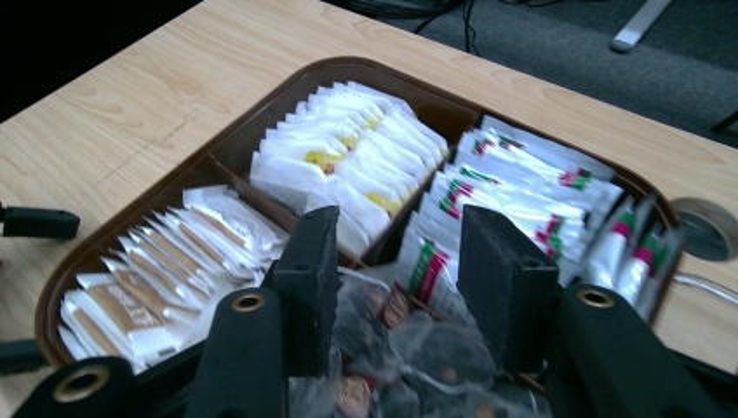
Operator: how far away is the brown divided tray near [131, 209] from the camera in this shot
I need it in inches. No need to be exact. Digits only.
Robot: 9
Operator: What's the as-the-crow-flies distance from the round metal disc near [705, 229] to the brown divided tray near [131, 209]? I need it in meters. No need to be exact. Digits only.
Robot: 0.37
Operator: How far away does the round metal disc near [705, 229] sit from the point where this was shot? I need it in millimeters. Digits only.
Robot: 254
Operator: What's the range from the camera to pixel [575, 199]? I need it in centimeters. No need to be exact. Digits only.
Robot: 20
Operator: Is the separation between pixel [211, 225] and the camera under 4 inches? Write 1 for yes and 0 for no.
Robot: 0
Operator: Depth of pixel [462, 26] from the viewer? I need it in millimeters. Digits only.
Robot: 1484
